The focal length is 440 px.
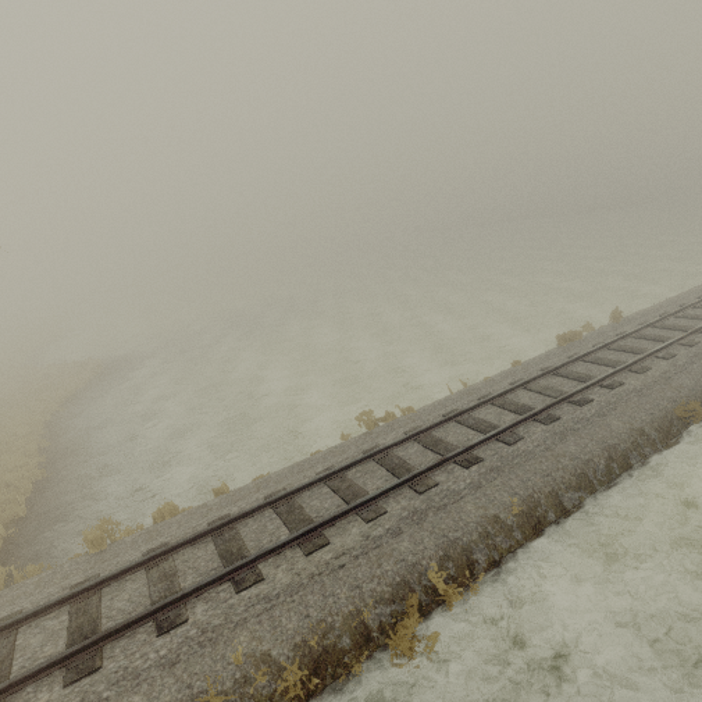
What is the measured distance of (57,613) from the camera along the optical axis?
27.1ft

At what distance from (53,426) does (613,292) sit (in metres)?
31.1

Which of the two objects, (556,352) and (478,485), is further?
(556,352)

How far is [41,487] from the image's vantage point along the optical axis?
48.7 feet

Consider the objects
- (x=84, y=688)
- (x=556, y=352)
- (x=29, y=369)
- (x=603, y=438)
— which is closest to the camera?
(x=84, y=688)

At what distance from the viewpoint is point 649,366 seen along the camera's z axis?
45.4 feet

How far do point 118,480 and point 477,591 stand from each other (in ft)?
39.2

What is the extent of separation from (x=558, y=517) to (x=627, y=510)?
1824mm

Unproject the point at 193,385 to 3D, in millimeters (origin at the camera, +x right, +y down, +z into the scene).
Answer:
(-8176, 1862, 23014)

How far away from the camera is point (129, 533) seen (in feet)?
34.8

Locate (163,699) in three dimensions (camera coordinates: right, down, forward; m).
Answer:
(-2.81, 5.23, 6.45)

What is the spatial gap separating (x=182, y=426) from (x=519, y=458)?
1334 cm

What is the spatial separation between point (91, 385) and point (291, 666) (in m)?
24.0

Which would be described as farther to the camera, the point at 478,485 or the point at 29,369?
the point at 29,369

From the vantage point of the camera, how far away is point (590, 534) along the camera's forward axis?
366 inches

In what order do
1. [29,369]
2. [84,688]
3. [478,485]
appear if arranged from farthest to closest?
[29,369], [478,485], [84,688]

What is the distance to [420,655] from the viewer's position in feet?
24.0

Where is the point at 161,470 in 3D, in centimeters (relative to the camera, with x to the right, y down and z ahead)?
(-638, 406, 1482)

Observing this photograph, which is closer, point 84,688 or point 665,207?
point 84,688

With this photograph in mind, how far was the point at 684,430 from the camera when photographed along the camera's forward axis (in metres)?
11.5

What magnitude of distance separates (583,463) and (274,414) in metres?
11.5

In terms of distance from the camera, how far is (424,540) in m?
8.65

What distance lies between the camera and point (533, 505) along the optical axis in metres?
9.32
